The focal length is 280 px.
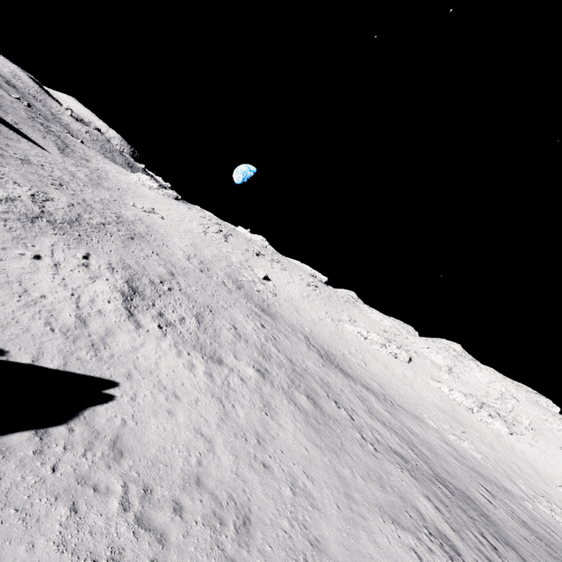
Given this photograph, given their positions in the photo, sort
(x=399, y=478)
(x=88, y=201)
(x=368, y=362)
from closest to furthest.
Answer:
(x=399, y=478) < (x=88, y=201) < (x=368, y=362)

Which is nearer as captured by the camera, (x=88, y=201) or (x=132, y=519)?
(x=132, y=519)

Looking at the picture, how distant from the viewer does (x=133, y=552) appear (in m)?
5.96

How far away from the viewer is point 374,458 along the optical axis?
1586cm

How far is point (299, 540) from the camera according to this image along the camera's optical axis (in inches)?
331

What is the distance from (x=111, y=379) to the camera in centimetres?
1099

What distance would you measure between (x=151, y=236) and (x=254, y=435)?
98.7 feet

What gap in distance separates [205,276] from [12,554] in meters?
29.2

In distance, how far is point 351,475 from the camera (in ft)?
43.3

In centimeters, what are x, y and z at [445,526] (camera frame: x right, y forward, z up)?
(775, 1323, -1156)

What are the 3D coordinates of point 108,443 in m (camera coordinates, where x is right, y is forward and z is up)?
(-5.10, 8.30, -4.81)

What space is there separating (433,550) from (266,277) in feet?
136

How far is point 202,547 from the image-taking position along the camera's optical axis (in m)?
6.79

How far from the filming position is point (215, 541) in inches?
280

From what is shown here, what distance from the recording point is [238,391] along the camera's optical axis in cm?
1505

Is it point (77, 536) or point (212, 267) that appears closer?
point (77, 536)

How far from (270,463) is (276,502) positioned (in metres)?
1.75

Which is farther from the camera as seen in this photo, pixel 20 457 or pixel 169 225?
pixel 169 225

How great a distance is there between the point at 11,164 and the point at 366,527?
122 feet

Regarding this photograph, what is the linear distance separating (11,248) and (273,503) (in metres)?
17.8

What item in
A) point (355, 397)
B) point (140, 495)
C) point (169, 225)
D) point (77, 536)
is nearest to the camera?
point (77, 536)

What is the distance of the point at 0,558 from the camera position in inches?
193

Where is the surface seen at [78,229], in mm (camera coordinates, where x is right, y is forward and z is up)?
(-16049, 22281, 4073)
